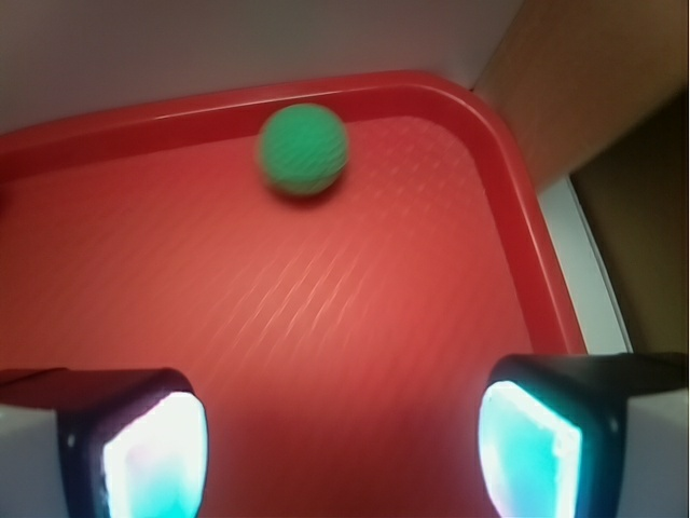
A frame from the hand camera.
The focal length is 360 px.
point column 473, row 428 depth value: 6.8 inches
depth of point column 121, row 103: 7.4 inches
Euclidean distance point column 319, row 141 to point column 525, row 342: 5.9 inches
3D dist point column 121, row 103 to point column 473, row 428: 10.0 inches
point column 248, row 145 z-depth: 8.0 inches
